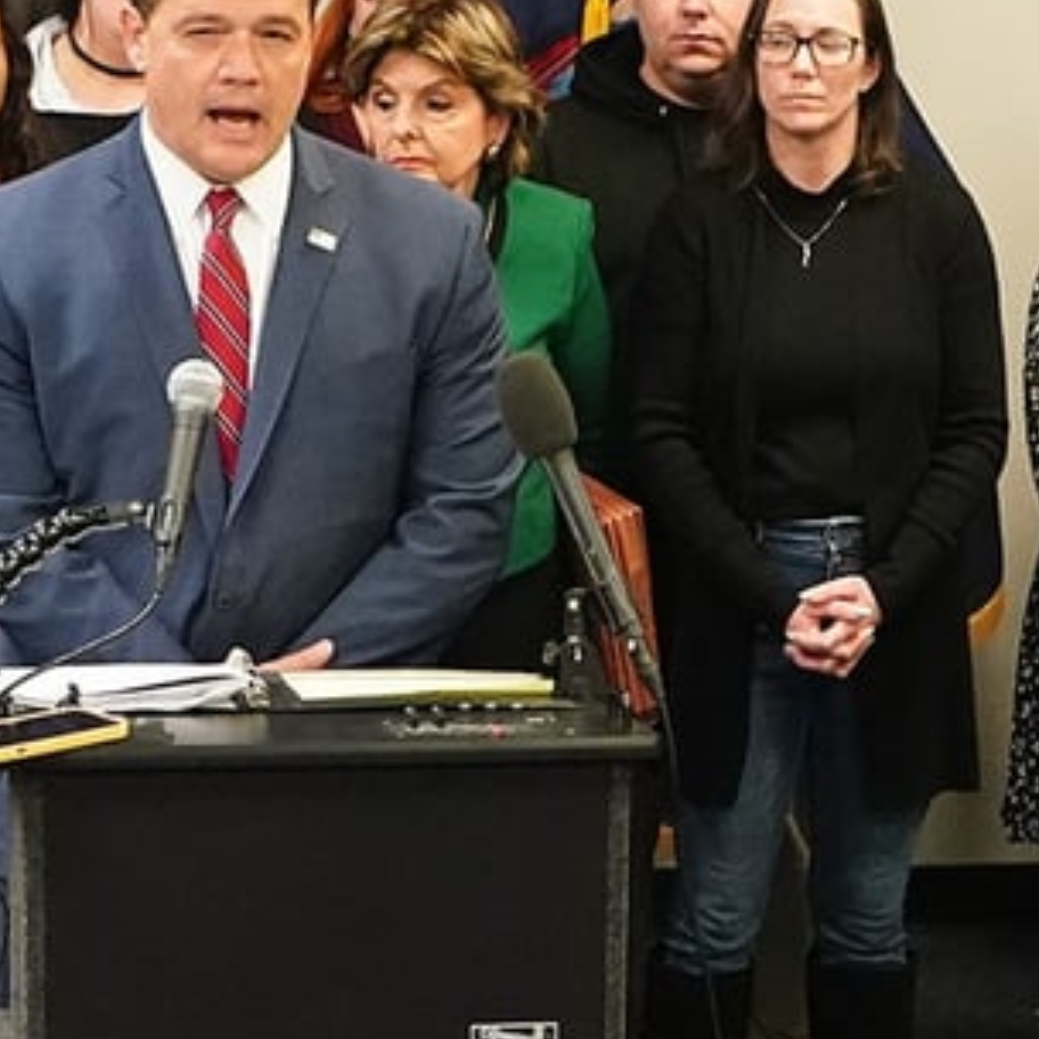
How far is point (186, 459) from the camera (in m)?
3.051
